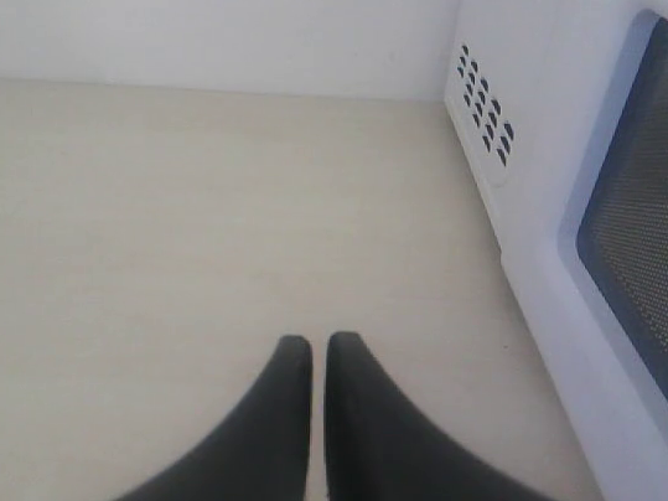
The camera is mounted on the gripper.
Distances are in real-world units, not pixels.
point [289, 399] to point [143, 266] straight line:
14.0 inches
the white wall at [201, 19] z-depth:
23.8 inches
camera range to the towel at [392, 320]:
Towel not found
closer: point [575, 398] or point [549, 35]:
Point [575, 398]
